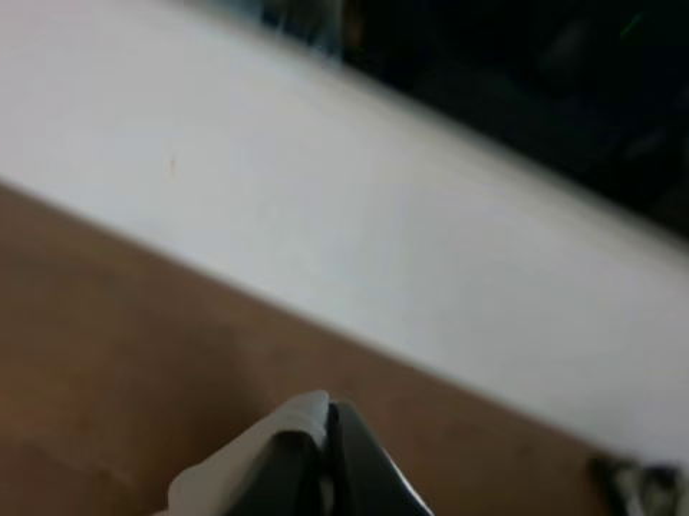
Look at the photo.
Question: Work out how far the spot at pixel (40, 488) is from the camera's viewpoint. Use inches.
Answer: Estimated at 17.9 in.

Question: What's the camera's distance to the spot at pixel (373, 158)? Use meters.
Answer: That's 0.614 m.

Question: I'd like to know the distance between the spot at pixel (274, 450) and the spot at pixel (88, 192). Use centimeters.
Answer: Just about 75.3 cm.

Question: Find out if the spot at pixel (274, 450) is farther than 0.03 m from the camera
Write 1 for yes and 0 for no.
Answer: 1

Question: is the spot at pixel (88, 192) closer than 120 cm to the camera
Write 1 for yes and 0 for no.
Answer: 1

